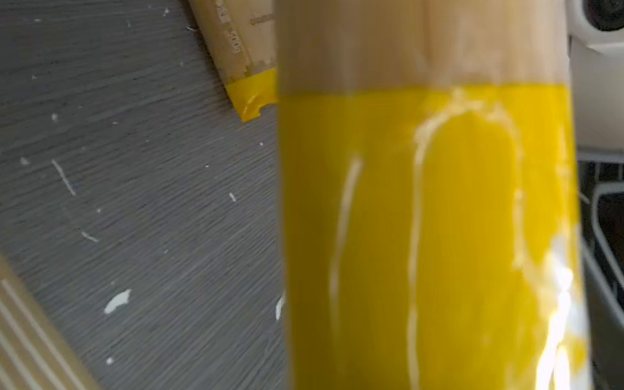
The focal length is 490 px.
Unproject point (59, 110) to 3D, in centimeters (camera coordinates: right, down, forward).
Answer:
(-10.5, -3.8, 25.1)

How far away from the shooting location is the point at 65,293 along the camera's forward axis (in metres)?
0.25

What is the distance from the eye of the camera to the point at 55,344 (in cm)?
22.4

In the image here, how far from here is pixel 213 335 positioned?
30.4 centimetres

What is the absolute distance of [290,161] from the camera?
6.2 centimetres

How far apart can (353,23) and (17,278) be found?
198 mm

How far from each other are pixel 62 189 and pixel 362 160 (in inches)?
8.65

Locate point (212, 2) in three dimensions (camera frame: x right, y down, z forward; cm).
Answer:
(-5.8, -11.0, 31.0)

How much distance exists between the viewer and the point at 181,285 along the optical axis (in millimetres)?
291

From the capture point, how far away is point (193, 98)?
0.31 metres

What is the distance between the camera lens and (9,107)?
235 millimetres

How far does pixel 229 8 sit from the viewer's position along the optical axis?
0.31 m

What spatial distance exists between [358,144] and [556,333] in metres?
0.03

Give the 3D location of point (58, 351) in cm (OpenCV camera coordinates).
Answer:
(-8.5, 4.9, 22.5)

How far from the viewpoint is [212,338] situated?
303mm
